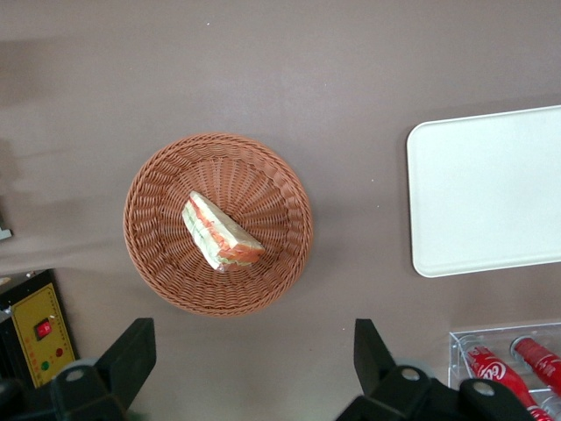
Judging by eye, pixel [397, 196] is 575 mm from the camera.
The range from the camera to pixel [400, 239] is 589 mm.
Between pixel [400, 239] and pixel [415, 204], the distance is 64 mm.
The camera is separated from pixel [415, 204] by 574 mm.
Pixel [417, 181] sits 567 mm from the camera.
In camera coordinates, pixel [188, 368] has a depth of 637 mm.
